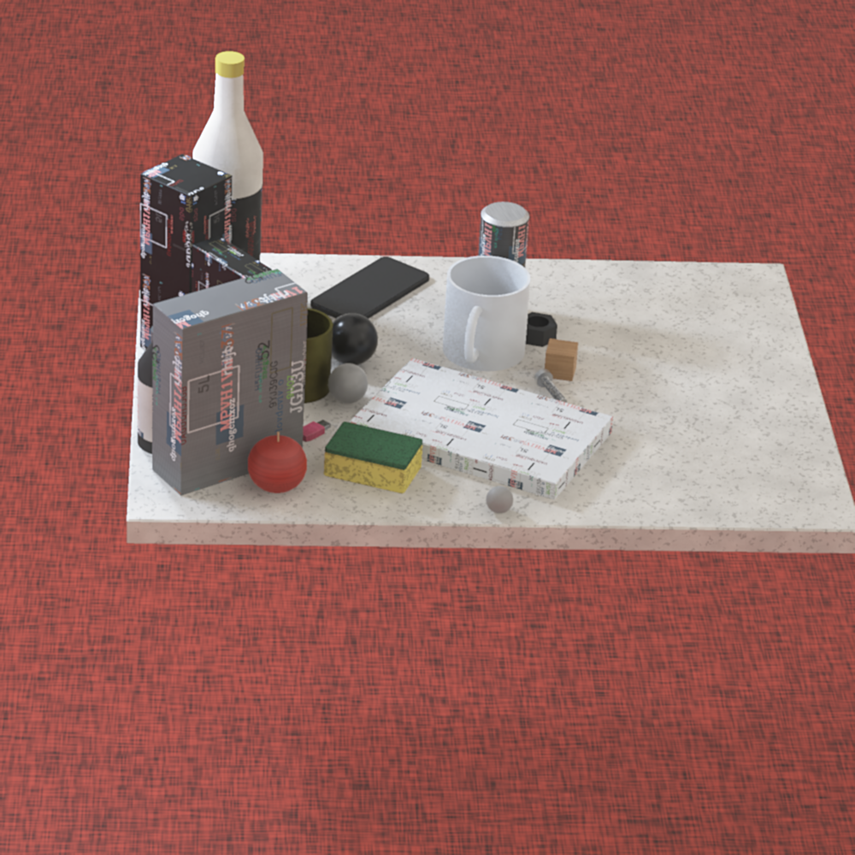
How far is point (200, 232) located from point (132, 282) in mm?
1508

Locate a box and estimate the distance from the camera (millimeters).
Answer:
[488,427], 3327 millimeters

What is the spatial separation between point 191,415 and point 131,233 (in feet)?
6.032

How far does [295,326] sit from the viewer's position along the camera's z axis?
3206 mm

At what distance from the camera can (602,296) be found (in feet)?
11.872

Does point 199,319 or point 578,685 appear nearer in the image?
point 199,319

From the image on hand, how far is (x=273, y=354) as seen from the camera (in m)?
3.206

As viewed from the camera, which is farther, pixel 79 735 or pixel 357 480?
pixel 79 735

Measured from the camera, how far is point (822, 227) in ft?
16.782

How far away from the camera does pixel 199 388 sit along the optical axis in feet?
10.399

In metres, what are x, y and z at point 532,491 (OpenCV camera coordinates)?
(0.108, 0.065, 3.260)

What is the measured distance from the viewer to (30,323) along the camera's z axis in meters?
4.731

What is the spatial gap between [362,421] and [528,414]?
0.177 m

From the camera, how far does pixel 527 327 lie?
3508mm

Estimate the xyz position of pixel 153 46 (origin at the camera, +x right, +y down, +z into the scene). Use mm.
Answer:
(-480, -667, 5563)

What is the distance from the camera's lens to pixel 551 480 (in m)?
3.247

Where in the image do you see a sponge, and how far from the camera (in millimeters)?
(373, 456), 3239 millimeters

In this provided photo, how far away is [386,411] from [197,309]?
0.932 ft

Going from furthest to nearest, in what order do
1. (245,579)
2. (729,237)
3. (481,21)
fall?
(481,21) > (729,237) > (245,579)
